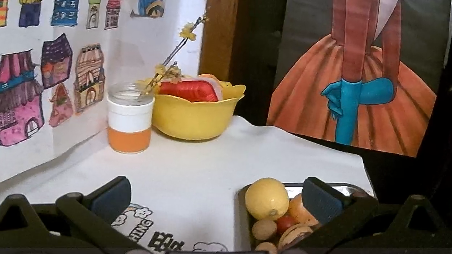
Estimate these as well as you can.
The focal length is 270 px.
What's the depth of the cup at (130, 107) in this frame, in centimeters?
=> about 41.2 cm
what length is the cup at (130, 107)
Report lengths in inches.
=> about 4.8 in
